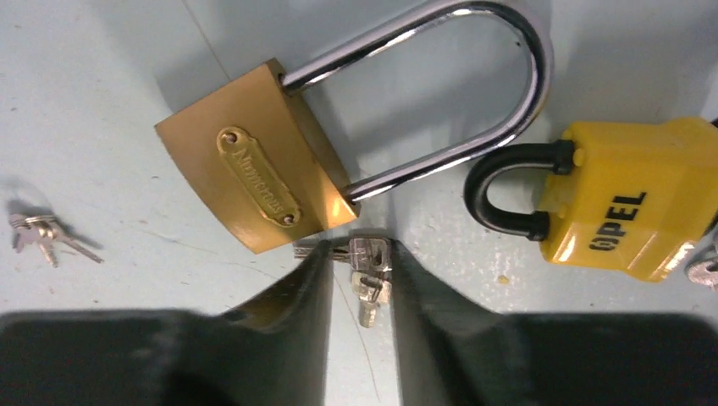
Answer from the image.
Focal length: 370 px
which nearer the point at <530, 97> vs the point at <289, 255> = point at <530, 97>
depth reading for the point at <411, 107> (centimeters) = 11.4
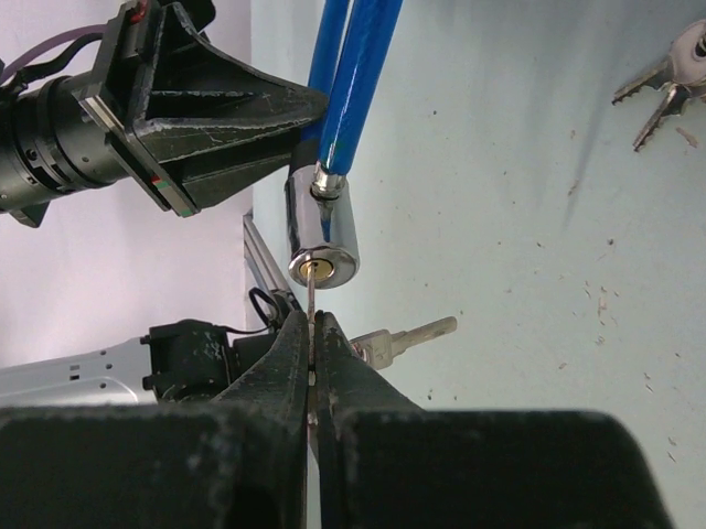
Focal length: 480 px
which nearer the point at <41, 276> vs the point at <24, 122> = point at <24, 122>
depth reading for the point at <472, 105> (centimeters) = 20.5
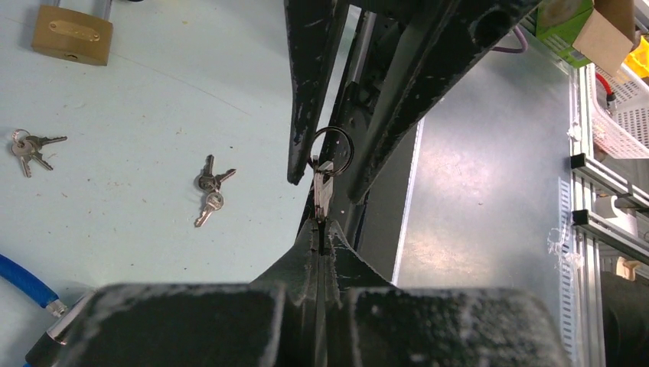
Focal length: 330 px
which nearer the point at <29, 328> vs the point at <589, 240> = point at <29, 328>
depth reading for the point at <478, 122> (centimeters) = 56.6
